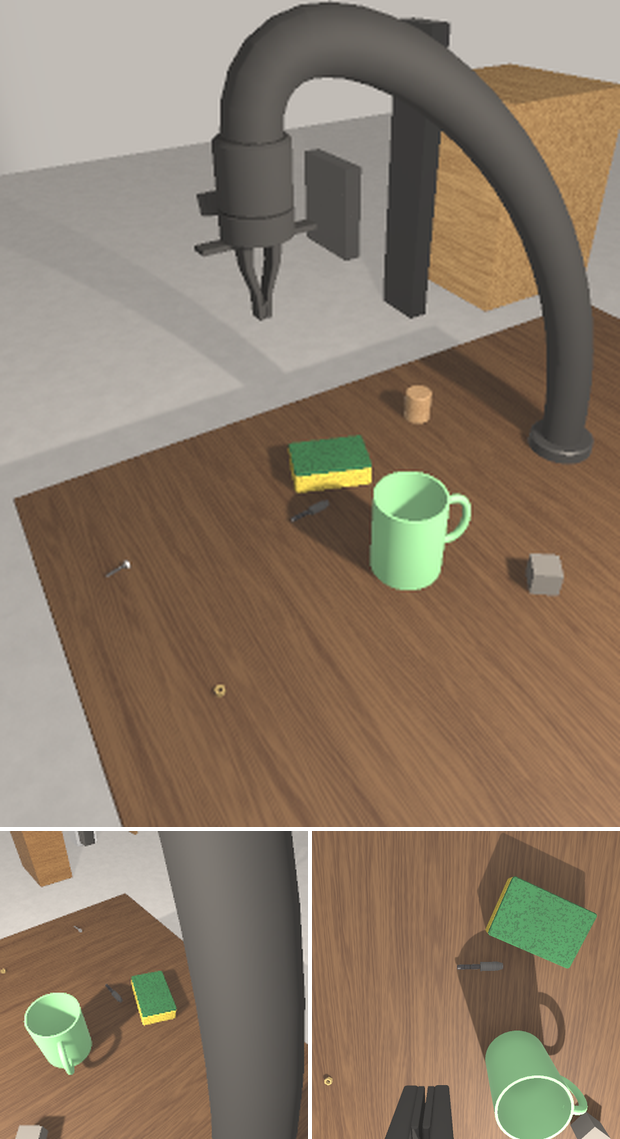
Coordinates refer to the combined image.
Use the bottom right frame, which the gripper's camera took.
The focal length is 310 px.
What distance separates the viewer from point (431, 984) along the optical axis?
40.6 cm

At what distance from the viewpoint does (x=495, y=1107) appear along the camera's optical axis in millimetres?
332

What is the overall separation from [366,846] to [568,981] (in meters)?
0.304

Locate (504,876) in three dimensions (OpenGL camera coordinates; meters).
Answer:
(0.047, 0.130, -0.372)

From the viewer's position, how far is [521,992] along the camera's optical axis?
0.414 meters

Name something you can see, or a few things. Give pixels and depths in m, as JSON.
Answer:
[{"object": "sponge", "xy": [540, 922], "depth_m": 0.353}, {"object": "mug", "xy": [529, 1097], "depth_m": 0.415}, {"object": "cube", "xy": [588, 1128], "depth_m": 0.445}, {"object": "plug", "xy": [483, 966], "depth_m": 0.390}, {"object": "nut", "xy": [328, 1082], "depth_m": 0.440}]

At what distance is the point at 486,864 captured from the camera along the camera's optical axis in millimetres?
367

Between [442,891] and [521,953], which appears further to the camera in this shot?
[521,953]

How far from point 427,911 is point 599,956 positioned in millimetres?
229

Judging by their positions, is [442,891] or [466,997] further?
[466,997]

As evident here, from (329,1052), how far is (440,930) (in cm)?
23.3

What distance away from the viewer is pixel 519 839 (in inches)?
14.21

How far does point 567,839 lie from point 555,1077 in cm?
27.2

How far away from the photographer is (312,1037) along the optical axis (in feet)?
1.386

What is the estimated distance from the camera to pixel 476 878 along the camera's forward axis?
0.371 m

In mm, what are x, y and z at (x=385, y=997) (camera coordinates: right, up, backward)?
(-108, -17, -410)

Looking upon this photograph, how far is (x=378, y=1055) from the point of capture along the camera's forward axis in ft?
1.421
